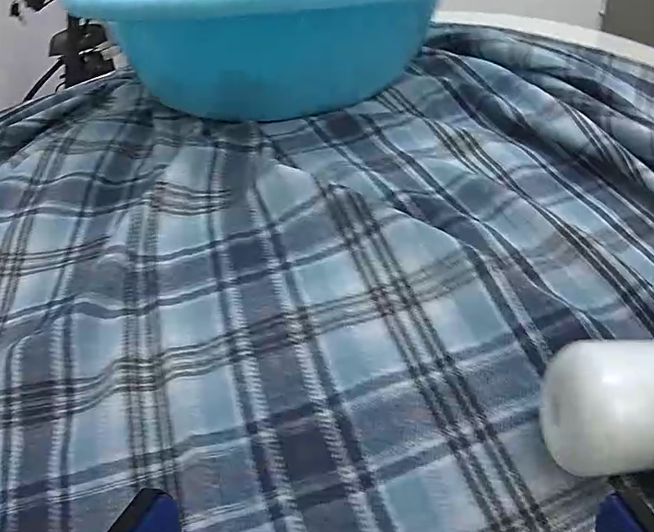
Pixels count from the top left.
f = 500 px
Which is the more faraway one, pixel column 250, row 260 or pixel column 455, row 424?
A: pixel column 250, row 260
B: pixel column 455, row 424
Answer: A
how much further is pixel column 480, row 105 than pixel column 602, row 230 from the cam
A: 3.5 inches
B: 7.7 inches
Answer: A
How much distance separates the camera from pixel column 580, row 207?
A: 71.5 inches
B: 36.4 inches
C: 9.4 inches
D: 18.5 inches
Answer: C
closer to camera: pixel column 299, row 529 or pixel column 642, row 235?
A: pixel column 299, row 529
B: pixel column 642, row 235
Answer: A
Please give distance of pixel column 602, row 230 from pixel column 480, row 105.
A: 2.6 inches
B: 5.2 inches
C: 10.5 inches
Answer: B
